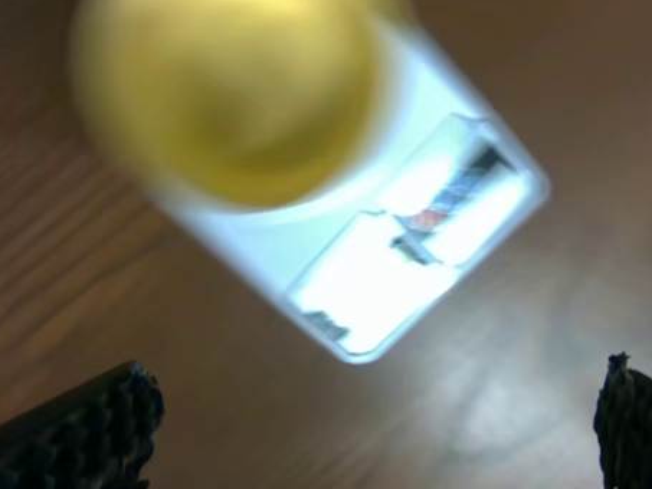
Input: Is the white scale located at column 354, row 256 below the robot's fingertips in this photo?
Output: No.
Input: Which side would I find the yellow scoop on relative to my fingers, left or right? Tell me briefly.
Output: Should be left.
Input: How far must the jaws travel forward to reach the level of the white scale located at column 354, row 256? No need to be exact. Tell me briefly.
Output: Close to 157 mm.
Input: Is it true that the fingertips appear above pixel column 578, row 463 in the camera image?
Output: Yes.
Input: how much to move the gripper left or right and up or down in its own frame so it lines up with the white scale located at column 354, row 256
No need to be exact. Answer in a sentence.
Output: It's 14 mm left and 55 mm down in the gripper's frame.
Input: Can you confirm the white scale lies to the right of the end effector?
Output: No.
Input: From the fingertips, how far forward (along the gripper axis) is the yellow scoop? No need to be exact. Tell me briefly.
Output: About 164 mm.
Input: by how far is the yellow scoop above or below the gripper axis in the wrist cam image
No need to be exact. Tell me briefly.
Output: Estimate: 45 mm up.
